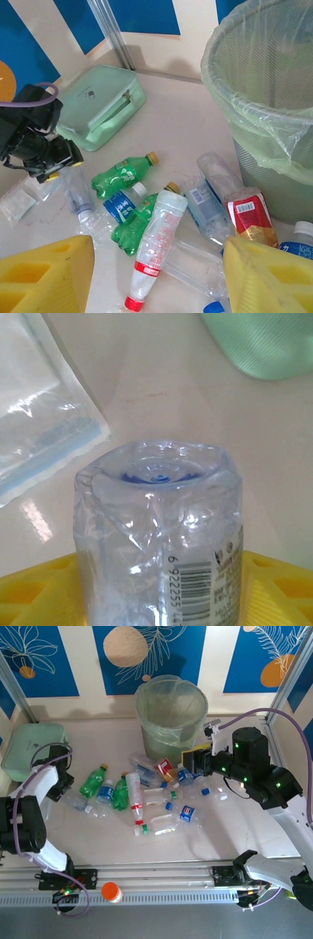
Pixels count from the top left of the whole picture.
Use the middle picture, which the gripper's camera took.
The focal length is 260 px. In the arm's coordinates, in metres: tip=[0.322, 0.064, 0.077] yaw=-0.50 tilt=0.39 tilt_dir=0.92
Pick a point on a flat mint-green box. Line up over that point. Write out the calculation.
Flat mint-green box: at (280, 342)
Spot straight below the gripper: (161, 564)
Offset right in the image ~ 0.053 m
Offset up in the image ~ 0.086 m
Image right, in the arm's axes = (cos(yaw), sin(yaw)) = (cos(-0.50), sin(-0.50)) = (0.878, -0.479)
Image up, in the arm's axes = (-sin(yaw), cos(yaw)) = (0.479, 0.878)
Move = offset right * image right + offset up * image up = 0.053 * (0.878, -0.479) + 0.086 * (0.479, 0.878) = (0.088, 0.050) m
Goal = tip + move = (0.322, 0.064) + (0.088, 0.050) = (0.410, 0.114) m
Length of the move = sqrt(0.088**2 + 0.050**2) = 0.101 m
Lined up to begin with (within 0.02 m)? 0.101 >= 0.02, so no
